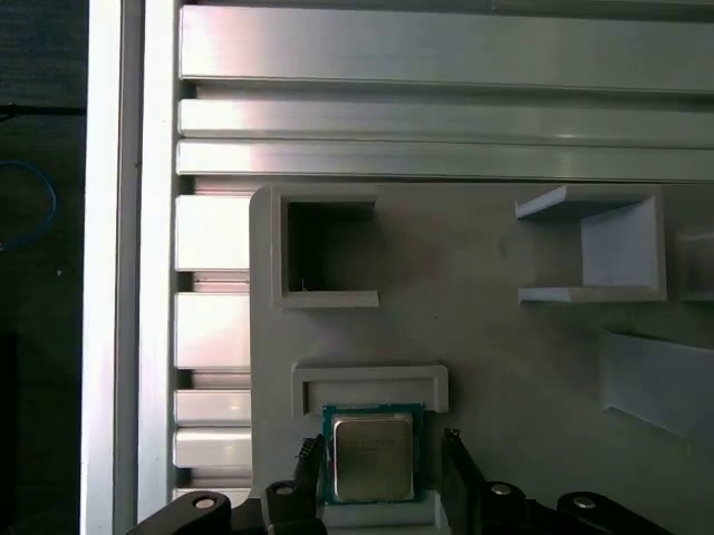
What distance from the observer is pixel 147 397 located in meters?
0.179

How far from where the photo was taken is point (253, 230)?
0.577 feet

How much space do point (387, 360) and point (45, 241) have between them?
1.116 metres

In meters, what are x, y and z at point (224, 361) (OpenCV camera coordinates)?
(-0.054, 0.036, 0.180)

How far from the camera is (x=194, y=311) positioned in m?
0.180

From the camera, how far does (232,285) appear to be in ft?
0.602

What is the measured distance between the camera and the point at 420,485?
0.539 feet

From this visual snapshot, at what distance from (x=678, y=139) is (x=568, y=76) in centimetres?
5.6

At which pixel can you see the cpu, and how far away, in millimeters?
[374, 457], 161 millimeters

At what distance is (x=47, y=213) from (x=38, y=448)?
1.768 ft

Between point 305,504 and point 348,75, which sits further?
point 348,75

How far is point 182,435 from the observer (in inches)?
7.05

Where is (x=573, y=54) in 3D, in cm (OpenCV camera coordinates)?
(9.3, -9.5, 18.8)

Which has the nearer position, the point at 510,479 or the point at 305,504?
the point at 305,504

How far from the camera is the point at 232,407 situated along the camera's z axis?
7.09 inches

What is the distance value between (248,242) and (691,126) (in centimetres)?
19.8

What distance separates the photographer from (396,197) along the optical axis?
0.178 m

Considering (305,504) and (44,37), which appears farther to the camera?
(44,37)
